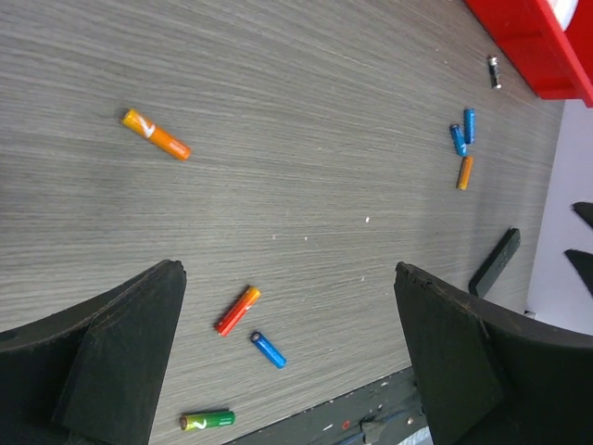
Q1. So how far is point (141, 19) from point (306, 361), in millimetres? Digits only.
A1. 299

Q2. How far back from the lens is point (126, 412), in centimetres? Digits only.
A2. 9.7

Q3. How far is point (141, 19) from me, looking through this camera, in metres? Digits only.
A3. 0.209

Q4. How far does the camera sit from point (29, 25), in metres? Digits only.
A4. 0.178

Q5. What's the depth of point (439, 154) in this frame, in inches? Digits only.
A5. 16.9

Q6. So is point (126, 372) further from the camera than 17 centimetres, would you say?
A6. no

